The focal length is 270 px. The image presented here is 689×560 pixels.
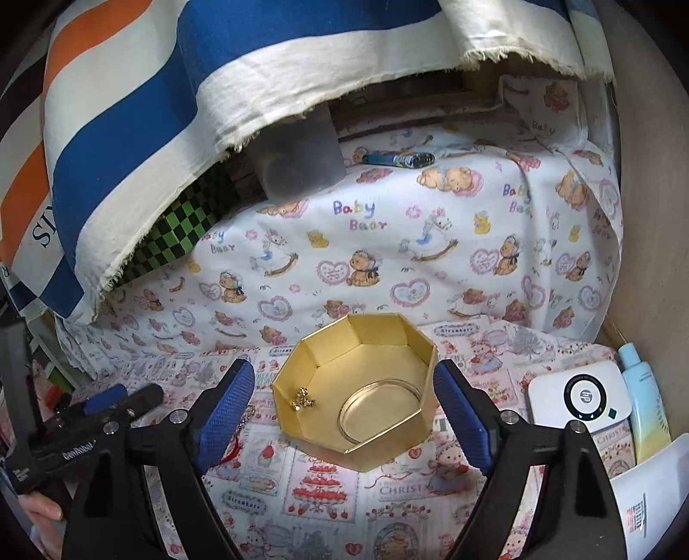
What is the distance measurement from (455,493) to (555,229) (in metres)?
0.218

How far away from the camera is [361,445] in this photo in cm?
12.9

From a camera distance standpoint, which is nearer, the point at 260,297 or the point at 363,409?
the point at 363,409

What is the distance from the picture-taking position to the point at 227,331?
29.0 cm

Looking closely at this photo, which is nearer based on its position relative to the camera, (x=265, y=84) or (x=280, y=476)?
(x=265, y=84)

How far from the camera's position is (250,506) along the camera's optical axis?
5.54 inches

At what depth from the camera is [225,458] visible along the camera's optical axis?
0.595ft

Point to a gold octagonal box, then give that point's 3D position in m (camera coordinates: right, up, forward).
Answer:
(357,387), at (0.010, -0.081, 0.211)

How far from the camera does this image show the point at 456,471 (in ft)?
0.422

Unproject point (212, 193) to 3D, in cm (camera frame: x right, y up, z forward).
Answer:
(-14.4, 10.5, 24.8)

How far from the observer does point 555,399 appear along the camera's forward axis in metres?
0.135

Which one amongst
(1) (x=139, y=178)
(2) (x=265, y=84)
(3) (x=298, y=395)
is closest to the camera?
(2) (x=265, y=84)

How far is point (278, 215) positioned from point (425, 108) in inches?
7.82

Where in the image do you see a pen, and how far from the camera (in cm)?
[398,159], 19.1 cm

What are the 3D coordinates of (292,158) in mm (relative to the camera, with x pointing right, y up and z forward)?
(-41, 104, 188)

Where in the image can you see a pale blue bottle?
[643,396]

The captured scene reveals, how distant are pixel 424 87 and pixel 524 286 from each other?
285 millimetres

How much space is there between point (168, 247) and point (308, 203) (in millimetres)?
135

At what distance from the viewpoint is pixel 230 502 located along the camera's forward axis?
144mm

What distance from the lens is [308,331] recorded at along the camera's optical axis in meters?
0.272
